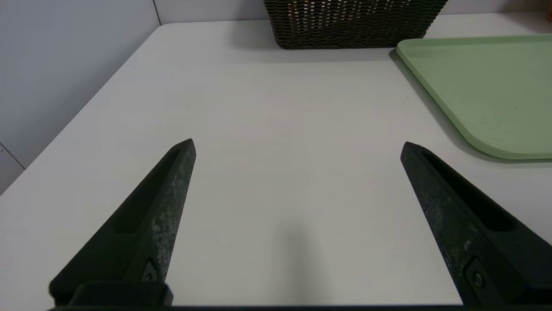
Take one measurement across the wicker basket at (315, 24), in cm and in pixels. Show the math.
Physical size: about 23.7 cm
Opposite edges: (271, 24), (430, 24)
Size in the image = 430 - 271 = 159 px
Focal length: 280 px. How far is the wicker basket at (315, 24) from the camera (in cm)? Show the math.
Depth = focal length * physical size / size in the image = 280 * 23.7 / 159 = 41.7 cm
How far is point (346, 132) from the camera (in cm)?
28.9
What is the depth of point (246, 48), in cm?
46.3
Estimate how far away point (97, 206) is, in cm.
23.0
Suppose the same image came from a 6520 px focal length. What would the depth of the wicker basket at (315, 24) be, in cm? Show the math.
Depth = focal length * physical size / size in the image = 6520 * 23.7 / 159 = 971.8 cm
